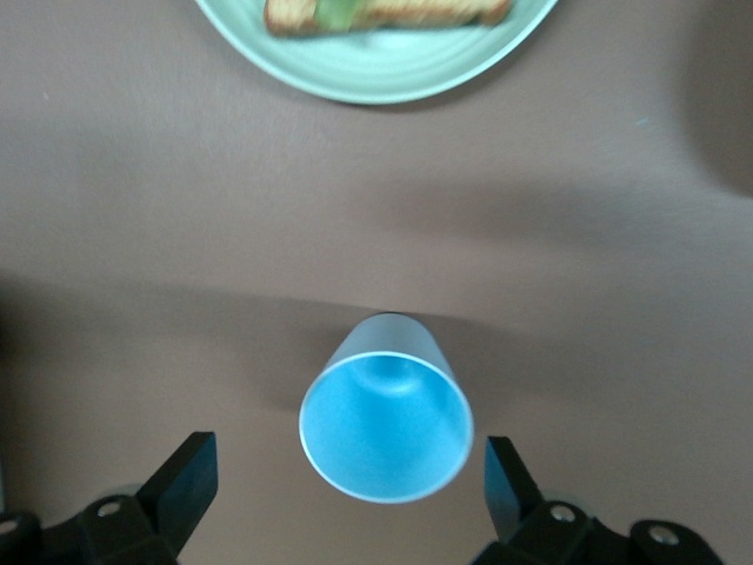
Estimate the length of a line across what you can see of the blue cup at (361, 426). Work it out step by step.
Physical size: about 7.8 cm
Opposite edges: (307, 456), (454, 376)
Size in pixels = sqrt((454 - 307)^2 + (456 - 376)^2) = 167 px
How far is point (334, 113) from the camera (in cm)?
24.5
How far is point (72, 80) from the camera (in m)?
0.25
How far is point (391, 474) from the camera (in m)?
0.23
